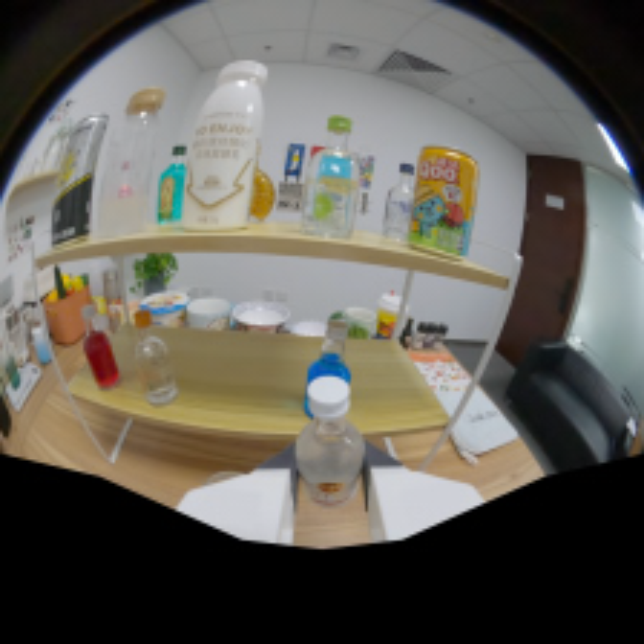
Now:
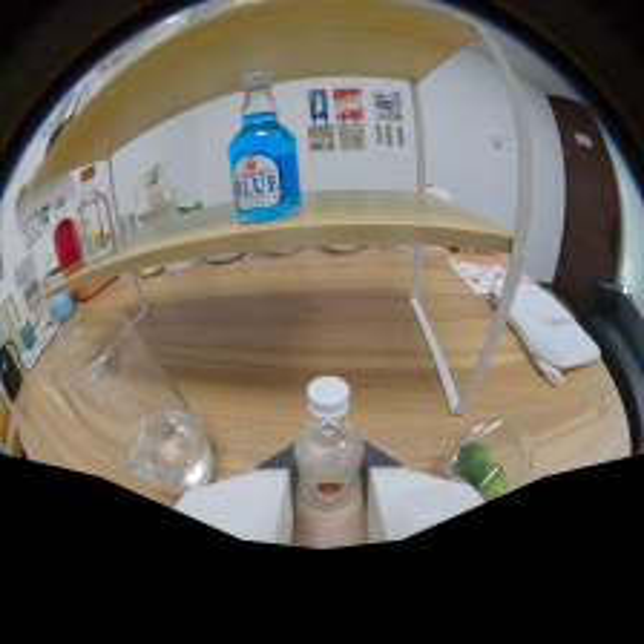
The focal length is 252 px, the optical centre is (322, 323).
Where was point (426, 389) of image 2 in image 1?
hidden
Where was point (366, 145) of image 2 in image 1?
hidden
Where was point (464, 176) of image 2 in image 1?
hidden
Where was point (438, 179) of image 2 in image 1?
hidden
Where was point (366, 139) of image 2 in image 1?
hidden
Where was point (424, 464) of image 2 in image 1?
hidden
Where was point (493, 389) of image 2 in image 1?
[427, 472]
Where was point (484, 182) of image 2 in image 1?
hidden
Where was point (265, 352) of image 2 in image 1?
[276, 451]
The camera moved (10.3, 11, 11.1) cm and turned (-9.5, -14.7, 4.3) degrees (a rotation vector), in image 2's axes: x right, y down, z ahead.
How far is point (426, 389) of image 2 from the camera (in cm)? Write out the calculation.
In image 1: hidden, so can't triangulate
Depth by eye ≈ 22.1 cm
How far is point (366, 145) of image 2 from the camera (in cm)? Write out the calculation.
In image 1: hidden, so can't triangulate
Depth by eye ≈ 145.5 cm
